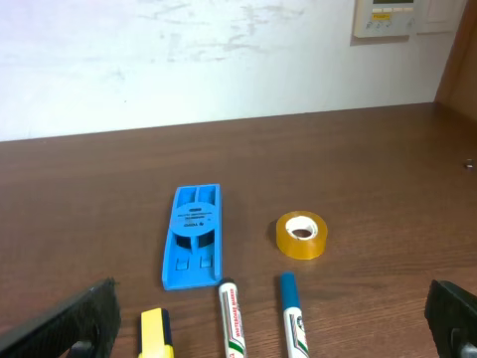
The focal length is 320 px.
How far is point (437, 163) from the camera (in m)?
0.49
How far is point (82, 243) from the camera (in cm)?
34.8
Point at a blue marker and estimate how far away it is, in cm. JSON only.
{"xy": [292, 313], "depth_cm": 26.1}
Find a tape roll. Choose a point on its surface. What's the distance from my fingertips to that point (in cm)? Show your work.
Where the fingertips would meet: at (274, 296), depth ≈ 9.5 cm
Tape roll: at (301, 227), depth ≈ 35.7 cm
Ahead = object depth - fingertip depth = 35.7 - 9.5 = 26.2 cm
Right of the fingertips ≈ 2.9 cm
Down from the fingertips ≈ 2.0 cm
Total distance = √(ahead² + right² + down²) = √(26.2² + 2.9² + 2.0²) = 26.4 cm
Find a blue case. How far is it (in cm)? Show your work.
Position in the image: (191, 271)
Edge pixels: (167, 237), (221, 236)
Size in the image = √((221 - 167)² + (237 - 236)²) = 54 px
Actual size ≈ 5.4 cm
Distance from the camera = focal length · actual size / size in the image = 320 · 5.4 / 54 = 32.0 cm
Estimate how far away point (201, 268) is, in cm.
30.9
